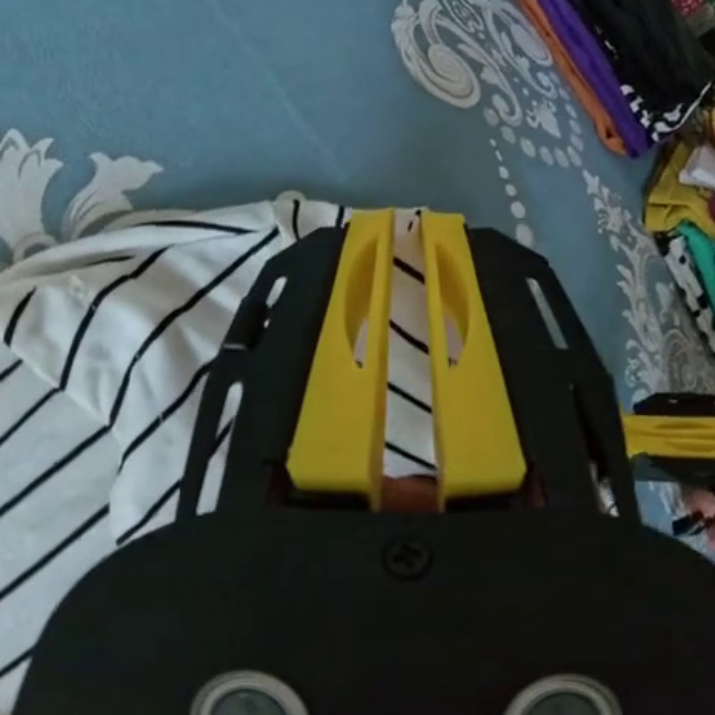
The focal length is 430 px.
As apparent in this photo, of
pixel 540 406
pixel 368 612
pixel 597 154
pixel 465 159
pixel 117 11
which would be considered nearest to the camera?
pixel 368 612

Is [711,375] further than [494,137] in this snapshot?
Yes

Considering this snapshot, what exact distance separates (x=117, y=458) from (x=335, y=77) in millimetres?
312

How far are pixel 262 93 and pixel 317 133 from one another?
51 millimetres

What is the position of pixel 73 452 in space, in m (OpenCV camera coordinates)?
(-0.146, 0.058, 0.202)

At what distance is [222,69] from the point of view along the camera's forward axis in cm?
25.4

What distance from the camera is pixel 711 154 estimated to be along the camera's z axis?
49.9 centimetres

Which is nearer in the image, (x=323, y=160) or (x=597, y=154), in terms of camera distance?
(x=323, y=160)

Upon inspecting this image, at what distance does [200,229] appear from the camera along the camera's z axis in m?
0.233

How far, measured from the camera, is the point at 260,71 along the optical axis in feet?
0.879

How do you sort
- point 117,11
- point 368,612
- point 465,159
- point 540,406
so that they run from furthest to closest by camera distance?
point 465,159
point 117,11
point 540,406
point 368,612

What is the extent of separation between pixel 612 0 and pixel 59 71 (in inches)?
23.93

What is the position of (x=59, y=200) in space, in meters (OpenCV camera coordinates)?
(-0.173, -0.076, 0.204)

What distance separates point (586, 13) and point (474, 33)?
0.167 meters

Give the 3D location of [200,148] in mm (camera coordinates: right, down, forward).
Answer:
(-105, -128, 246)

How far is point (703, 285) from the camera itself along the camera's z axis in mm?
503

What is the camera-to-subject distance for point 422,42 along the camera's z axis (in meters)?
0.349

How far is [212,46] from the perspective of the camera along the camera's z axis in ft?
0.821

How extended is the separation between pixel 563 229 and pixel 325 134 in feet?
0.912

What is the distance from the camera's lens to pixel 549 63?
461 millimetres

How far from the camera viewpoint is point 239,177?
258 millimetres

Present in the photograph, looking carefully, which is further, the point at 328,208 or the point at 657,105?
the point at 657,105

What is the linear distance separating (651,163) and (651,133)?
0.159m
